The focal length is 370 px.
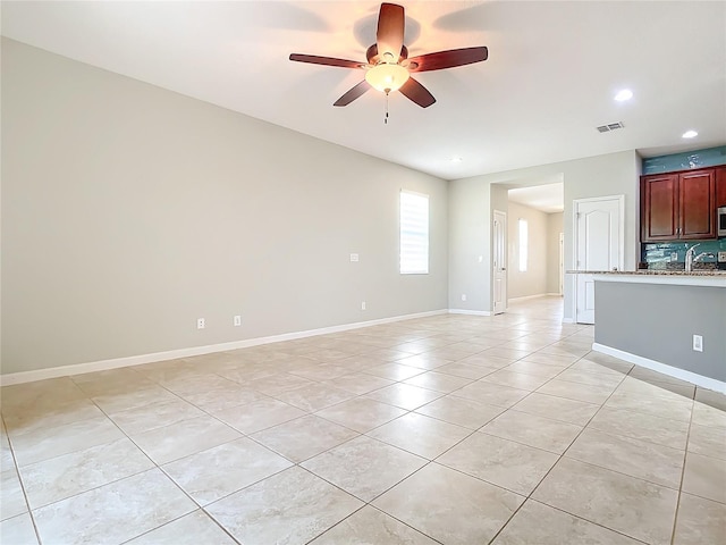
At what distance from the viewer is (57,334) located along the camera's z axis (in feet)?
11.0

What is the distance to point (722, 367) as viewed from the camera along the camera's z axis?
2.89 m

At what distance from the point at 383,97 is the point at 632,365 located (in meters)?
3.85

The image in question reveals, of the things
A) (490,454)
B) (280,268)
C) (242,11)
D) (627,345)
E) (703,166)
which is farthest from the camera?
(703,166)

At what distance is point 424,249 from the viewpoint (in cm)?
761

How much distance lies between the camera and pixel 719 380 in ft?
9.53

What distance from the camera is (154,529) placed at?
4.55ft

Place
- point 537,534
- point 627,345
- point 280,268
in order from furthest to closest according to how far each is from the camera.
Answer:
point 280,268
point 627,345
point 537,534

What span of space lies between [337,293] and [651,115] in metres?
4.78

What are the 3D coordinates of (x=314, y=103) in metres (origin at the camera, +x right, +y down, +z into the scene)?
(-0.57, -1.98, 4.34)

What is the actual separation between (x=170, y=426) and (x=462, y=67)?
3.82 m

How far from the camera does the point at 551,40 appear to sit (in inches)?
123

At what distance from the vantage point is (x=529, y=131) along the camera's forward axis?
5.19 metres

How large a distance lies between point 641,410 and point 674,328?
1.25m

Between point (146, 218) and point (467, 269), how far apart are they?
241 inches

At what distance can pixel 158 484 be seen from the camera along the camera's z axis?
1.69 metres

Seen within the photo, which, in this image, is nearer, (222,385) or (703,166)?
(222,385)

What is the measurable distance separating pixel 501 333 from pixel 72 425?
515 centimetres

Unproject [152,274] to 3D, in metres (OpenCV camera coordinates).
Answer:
(-2.22, 0.02, 3.91)

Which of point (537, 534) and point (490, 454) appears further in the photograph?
point (490, 454)

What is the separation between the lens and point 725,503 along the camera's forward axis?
1.52 m

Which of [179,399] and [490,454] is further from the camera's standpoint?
[179,399]

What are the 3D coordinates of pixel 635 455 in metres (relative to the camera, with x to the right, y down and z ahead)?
(1.42, 0.95, 1.92)
